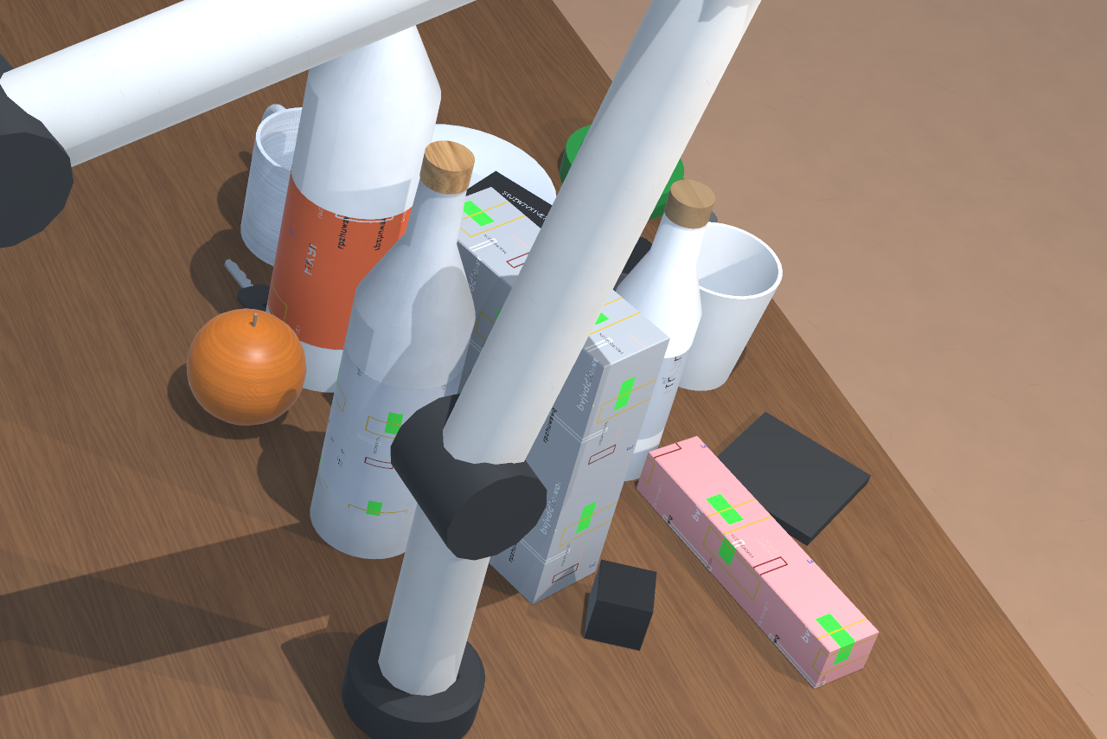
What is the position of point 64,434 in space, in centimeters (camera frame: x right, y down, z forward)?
(-32.5, 4.3, 160.0)

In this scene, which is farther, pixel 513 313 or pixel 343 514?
pixel 343 514

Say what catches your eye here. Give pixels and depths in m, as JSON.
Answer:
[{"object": "box", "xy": [757, 562], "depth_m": 1.596}, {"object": "key", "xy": [248, 290], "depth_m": 1.747}]

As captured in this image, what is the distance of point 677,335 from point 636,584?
170mm

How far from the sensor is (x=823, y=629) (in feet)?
5.123

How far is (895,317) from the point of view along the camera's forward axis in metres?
3.133

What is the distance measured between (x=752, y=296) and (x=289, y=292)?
12.94 inches

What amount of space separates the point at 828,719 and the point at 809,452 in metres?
0.248

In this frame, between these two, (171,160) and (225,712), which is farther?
(171,160)

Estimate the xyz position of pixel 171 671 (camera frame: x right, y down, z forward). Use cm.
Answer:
(-23.3, 18.4, 146.5)

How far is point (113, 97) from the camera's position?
3.485 ft

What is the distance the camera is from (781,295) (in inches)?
122.67

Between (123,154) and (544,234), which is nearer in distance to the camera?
(544,234)

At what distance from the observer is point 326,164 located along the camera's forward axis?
5.144ft

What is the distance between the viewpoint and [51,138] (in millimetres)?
1049

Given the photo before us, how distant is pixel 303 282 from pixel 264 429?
0.344 feet

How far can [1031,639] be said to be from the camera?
2726mm

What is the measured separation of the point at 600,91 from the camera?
2051mm
